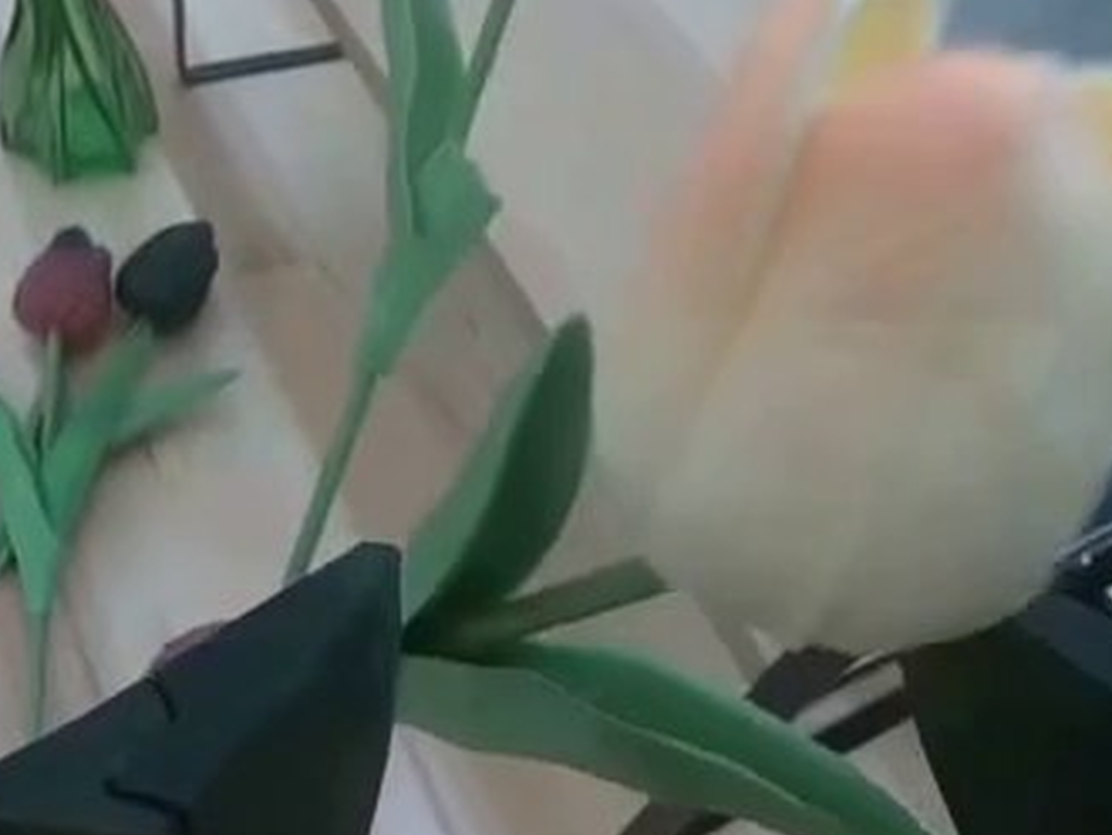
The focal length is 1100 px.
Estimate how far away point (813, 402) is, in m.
0.073
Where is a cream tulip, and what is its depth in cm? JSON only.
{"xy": [898, 324], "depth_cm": 7.1}
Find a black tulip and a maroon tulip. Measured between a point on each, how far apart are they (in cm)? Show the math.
Black tulip: pixel (166, 274), depth ~ 41.4 cm
Maroon tulip: pixel (65, 287), depth ~ 40.0 cm
Offset in the image plane ~ 3.3 cm
Depth offset = 41.4 - 40.0 = 1.4 cm
Total distance = sqrt(offset in the image plane**2 + depth offset**2) = sqrt(3.3**2 + 1.4**2) = 3.6 cm
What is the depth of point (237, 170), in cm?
49.1
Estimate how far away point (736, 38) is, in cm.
37.0
